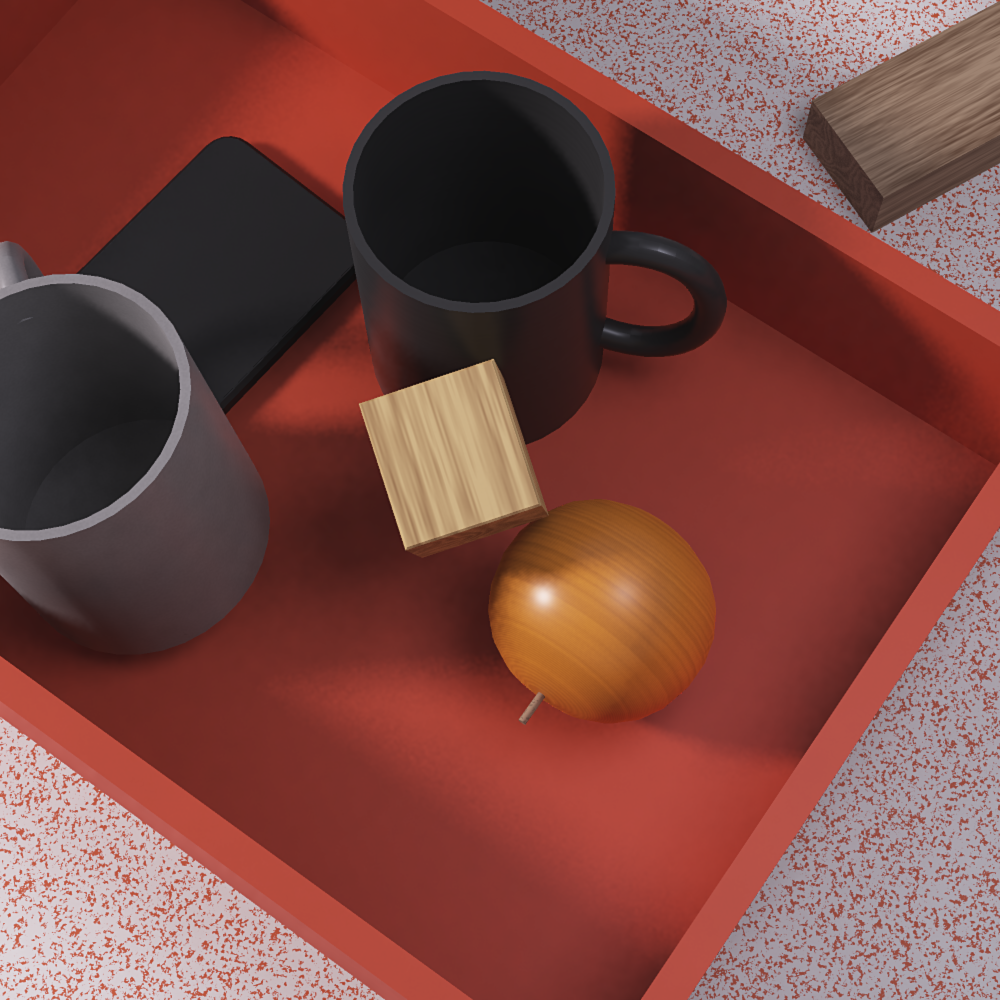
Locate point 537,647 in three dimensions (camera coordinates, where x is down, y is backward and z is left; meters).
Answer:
(0.042, -0.575, -0.011)

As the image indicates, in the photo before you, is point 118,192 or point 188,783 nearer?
point 188,783

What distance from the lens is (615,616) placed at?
1.858ft

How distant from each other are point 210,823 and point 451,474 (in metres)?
0.12

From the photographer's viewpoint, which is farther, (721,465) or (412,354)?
(721,465)

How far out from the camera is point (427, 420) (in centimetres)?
55.5

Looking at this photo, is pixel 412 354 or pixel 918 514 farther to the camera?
pixel 918 514

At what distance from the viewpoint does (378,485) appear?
2.138 ft

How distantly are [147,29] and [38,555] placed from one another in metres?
0.25

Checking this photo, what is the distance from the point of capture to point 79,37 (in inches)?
28.03

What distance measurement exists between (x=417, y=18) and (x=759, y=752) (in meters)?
0.26

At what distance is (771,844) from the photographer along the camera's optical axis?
53.8cm

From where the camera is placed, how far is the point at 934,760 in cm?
62.1

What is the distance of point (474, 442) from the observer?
1.816 ft

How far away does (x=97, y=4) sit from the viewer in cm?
71.7

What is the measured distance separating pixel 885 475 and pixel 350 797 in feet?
0.66

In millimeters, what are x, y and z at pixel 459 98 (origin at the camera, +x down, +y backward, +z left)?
(-118, -591, 12)
